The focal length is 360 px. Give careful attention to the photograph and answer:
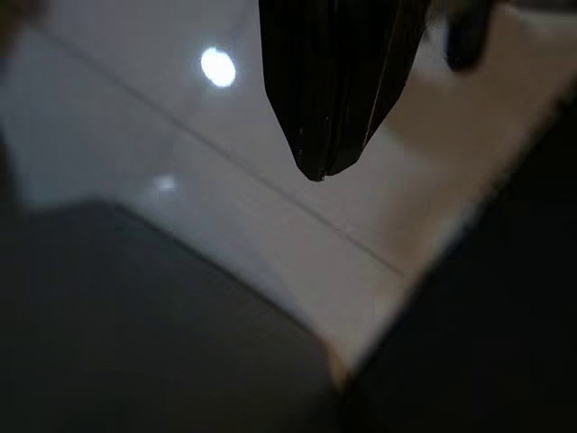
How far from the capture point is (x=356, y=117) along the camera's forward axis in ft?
0.262

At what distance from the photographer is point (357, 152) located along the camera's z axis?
0.089 meters

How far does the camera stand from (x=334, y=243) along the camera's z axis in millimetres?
698

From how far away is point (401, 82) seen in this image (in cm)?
7.7

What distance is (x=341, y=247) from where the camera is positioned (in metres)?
0.699

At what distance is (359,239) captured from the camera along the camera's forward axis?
69.6 cm

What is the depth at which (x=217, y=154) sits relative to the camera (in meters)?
0.698

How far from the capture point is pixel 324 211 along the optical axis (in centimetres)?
69.1
